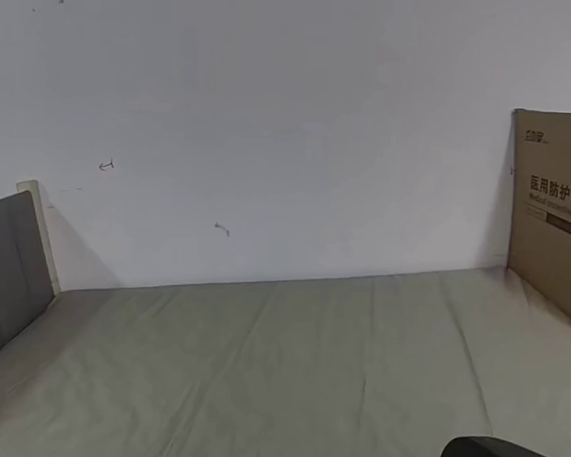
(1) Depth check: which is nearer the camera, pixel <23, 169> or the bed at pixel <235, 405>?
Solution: the bed at pixel <235, 405>
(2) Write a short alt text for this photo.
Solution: Grey-green cloth-covered surface against a pale wall
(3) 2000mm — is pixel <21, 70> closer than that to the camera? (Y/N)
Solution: Y
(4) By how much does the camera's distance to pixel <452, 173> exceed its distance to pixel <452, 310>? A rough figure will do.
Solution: approx. 194mm
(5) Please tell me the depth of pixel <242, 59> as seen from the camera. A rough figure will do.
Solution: approx. 1024mm
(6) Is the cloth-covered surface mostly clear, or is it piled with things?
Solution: The cloth-covered surface is mostly clear.
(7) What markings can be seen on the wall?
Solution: A few small dark scribbles
